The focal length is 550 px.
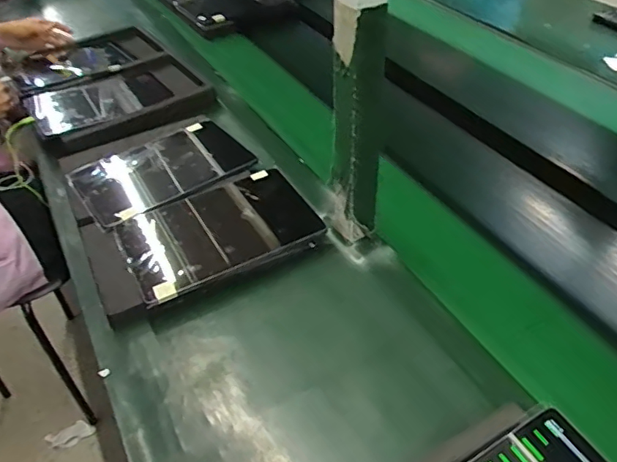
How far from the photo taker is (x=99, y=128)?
836 millimetres

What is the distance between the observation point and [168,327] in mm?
619

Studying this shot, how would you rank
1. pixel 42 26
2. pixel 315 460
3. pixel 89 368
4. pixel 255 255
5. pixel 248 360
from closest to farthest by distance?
pixel 315 460
pixel 248 360
pixel 255 255
pixel 42 26
pixel 89 368

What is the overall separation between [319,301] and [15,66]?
67.1cm

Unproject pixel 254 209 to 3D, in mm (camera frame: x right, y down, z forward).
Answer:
(-73, -29, 739)

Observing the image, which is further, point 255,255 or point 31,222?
point 31,222

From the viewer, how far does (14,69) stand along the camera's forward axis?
920 millimetres

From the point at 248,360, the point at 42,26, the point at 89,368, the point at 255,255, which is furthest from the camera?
the point at 89,368

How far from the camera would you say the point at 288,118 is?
0.992m

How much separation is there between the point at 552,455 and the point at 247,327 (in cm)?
33.2

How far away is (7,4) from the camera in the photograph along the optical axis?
1.095 metres

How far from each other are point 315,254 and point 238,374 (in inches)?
7.41

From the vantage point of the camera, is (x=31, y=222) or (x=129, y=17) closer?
(x=31, y=222)

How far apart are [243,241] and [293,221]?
0.083 m

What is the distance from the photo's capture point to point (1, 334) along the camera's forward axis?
4.056 ft

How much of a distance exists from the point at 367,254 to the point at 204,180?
0.247m

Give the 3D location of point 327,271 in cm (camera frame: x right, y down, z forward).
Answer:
(2.4, 5.1, 68.4)

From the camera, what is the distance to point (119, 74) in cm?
95.6

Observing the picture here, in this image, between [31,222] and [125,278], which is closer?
[125,278]

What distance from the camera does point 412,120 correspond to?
0.711 meters

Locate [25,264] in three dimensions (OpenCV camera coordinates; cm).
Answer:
(-46.2, 5.4, 89.7)

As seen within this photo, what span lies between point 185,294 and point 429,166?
390 mm

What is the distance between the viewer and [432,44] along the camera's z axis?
1548 millimetres
